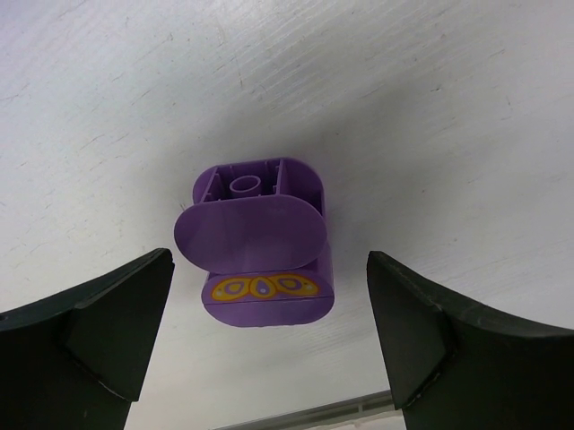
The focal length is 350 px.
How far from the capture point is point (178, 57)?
134mm

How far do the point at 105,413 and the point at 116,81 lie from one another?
11.9 cm

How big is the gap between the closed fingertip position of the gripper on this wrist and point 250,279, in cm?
1.3

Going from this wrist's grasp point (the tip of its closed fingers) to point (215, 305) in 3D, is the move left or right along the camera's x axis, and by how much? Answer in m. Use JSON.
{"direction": "left", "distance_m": 0.025}

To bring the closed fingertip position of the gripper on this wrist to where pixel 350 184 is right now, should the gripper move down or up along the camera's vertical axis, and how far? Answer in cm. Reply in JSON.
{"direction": "up", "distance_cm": 3.2}

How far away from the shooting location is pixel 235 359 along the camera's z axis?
0.825 ft

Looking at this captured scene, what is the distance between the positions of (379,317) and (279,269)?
0.145 feet

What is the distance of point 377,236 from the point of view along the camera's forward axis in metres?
0.178

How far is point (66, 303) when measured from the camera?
0.088m

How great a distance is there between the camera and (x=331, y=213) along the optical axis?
0.172 meters

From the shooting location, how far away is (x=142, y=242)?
0.190m

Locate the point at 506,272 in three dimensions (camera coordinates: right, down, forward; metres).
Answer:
(0.122, 0.029, 0.188)

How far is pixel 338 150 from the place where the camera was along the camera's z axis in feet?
0.499

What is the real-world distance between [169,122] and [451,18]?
0.374ft

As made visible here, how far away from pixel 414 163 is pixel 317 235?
0.184 feet

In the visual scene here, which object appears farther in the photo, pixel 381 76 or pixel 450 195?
pixel 450 195

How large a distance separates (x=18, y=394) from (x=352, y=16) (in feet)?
0.460

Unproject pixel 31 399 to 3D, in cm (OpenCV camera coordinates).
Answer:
(-5.0, 3.6, 7.0)

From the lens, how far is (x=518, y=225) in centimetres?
16.9

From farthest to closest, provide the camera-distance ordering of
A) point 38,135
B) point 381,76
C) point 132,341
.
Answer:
point 38,135 > point 381,76 > point 132,341

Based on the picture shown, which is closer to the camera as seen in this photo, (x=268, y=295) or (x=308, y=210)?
(x=308, y=210)

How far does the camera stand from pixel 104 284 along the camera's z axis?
103mm

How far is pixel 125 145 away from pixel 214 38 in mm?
63

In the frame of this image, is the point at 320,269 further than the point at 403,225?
No

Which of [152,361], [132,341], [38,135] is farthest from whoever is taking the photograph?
[152,361]

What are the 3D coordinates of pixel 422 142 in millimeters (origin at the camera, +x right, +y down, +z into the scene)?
(60, -32, 148)

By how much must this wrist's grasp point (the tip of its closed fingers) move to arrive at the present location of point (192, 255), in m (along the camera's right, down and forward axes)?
(-0.031, -0.001, -0.003)
